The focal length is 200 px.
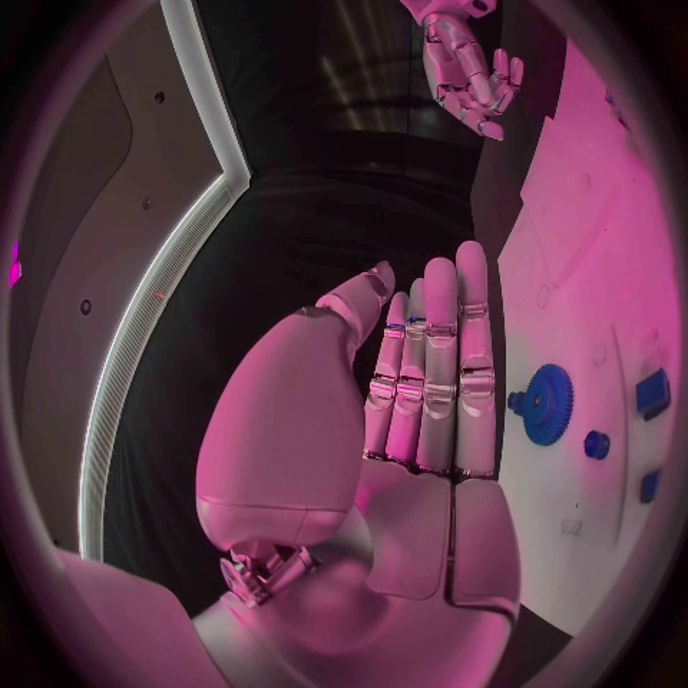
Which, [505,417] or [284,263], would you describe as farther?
[284,263]

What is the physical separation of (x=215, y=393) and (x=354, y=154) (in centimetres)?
121.4

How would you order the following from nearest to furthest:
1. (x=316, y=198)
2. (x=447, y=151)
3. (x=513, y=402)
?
(x=513, y=402)
(x=447, y=151)
(x=316, y=198)

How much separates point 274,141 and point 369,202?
30.71 inches

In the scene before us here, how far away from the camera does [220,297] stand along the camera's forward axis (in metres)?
0.818

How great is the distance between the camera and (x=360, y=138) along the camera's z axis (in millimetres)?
835

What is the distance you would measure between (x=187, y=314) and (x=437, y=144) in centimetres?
146.8

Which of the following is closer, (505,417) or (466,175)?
(505,417)

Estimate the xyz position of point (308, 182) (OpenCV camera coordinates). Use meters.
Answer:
(-0.228, -0.803, 1.026)

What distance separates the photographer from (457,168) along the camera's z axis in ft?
2.426

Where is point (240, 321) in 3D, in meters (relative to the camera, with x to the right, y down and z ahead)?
(-0.447, -0.078, 0.747)

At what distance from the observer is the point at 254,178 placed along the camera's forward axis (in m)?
1.188

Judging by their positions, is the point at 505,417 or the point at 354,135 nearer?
the point at 505,417

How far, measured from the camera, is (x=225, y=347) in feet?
2.356

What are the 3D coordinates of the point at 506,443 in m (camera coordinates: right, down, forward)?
(0.191, 0.094, 0.171)

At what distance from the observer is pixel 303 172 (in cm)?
109.0

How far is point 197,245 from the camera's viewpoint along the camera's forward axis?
97.6cm

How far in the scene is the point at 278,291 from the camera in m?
0.764

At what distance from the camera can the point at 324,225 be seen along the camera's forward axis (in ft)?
2.814

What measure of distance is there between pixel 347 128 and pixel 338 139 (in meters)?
0.081

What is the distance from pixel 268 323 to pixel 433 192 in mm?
960

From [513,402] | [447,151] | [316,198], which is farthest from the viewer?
[316,198]

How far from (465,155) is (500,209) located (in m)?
0.737
